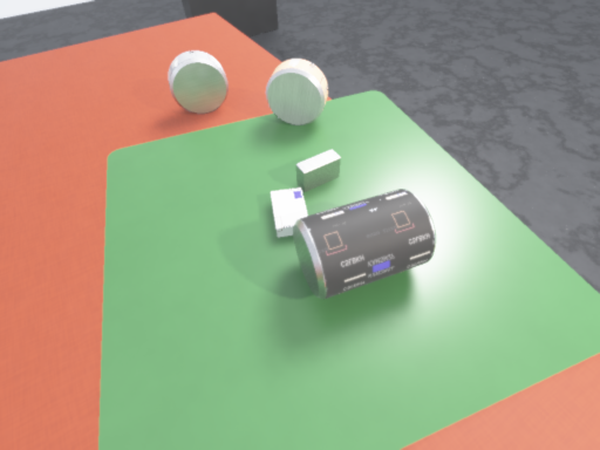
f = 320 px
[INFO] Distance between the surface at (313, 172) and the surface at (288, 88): 14.2 cm
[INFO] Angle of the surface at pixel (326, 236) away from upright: 79 degrees
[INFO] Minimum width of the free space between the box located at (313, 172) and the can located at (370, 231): 7.8 cm
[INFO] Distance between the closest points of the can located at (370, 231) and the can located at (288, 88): 19.3 cm
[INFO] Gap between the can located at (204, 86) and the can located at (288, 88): 7.0 cm
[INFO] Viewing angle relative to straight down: 40 degrees
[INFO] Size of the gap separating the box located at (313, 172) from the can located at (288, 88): 9.1 cm
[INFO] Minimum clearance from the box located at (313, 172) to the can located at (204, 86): 21.0 cm
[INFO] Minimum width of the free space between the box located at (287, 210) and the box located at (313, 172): 0.8 cm
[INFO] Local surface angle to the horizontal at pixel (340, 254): 39 degrees
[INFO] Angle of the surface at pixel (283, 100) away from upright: 0 degrees
